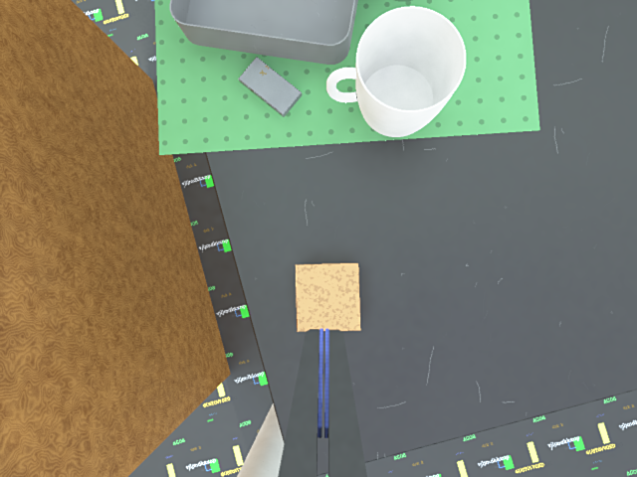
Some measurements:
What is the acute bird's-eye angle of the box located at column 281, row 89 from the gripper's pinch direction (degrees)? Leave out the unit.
39
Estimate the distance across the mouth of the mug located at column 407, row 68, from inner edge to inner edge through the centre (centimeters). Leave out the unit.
9.6
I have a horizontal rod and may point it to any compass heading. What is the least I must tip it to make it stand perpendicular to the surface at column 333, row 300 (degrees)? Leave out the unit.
90
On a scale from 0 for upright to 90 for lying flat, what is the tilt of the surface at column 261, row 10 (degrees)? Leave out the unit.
90
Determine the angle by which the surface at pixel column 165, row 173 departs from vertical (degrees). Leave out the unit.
0
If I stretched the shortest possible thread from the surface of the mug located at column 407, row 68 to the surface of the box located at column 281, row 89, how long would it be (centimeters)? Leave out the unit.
4.4
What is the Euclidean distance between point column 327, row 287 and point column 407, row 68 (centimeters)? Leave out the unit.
26.7
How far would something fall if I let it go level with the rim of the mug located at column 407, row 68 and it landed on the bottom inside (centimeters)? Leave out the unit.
10.0
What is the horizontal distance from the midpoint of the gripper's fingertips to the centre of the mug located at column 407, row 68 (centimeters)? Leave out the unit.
21.9
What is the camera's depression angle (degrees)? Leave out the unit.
86
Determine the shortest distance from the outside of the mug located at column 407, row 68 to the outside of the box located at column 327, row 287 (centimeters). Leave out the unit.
14.2
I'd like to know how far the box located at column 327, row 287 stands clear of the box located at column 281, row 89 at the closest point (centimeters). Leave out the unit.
17.1
